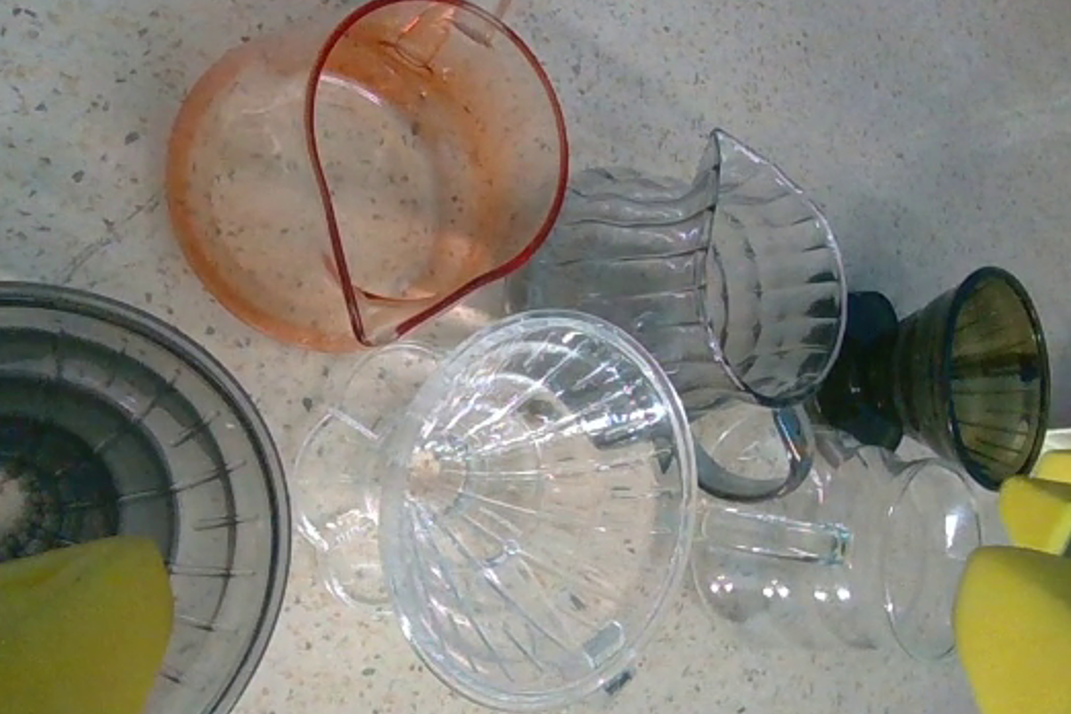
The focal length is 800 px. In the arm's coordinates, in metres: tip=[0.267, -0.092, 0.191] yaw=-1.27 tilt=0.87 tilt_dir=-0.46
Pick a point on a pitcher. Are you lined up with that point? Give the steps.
Pitcher: at (364, 175)
Going straight down, the gripper lands at: (176, 462)
Error right in the picture ~ 0.056 m
Error up in the picture ~ 0.096 m
Picture right, in the arm's axes = (cos(yaw), sin(yaw)) = (cos(-1.27), sin(-1.27)) = (0.296, -0.955)
Picture up, in the arm's axes = (-sin(yaw), cos(yaw)) = (0.955, 0.296)
Move = error right * picture right + error up * picture up = 0.056 * (0.296, -0.955) + 0.096 * (0.955, 0.296) = (0.108, -0.025) m
Target = tip + move = (0.267, -0.092) + (0.108, -0.025) = (0.375, -0.117) m
Length of the move = sqrt(0.108**2 + (-0.025)**2) = 0.111 m
Lined up (within 0.02 m)? 0.111 >= 0.02, so no
